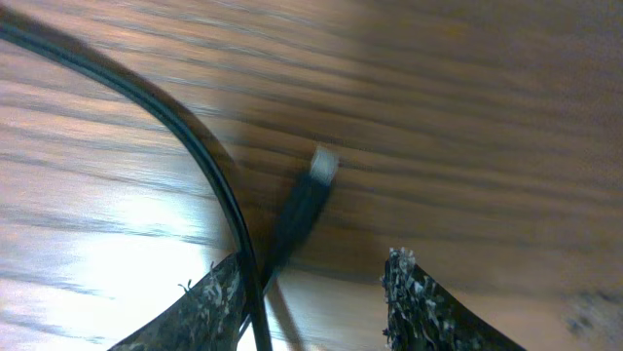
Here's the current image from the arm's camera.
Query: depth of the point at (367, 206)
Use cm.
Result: Roughly 9.8 cm.
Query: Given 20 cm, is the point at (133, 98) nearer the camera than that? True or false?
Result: true
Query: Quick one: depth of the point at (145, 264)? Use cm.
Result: Roughly 9.5 cm.
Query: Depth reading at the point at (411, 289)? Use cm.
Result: Roughly 8.0 cm from the viewpoint.
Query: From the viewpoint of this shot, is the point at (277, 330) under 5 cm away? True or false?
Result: false
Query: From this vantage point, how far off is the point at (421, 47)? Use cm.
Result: Its depth is about 9.3 cm.
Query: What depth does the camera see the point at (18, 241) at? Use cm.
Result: 9.0 cm from the camera.
